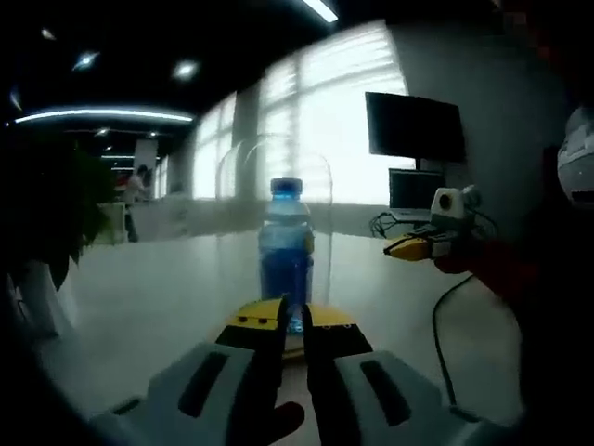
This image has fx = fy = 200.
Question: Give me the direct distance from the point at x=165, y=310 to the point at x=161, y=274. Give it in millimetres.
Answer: approx 193 millimeters

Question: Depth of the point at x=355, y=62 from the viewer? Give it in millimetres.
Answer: 1390 millimeters or so.

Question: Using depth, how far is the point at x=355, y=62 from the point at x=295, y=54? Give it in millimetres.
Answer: Just about 917 millimeters.

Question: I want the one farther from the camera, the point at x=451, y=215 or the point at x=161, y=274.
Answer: The point at x=161, y=274, it's more distant.

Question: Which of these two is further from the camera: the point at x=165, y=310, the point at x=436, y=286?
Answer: the point at x=436, y=286

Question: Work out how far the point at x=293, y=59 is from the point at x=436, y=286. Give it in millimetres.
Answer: Roughly 2610 millimeters.

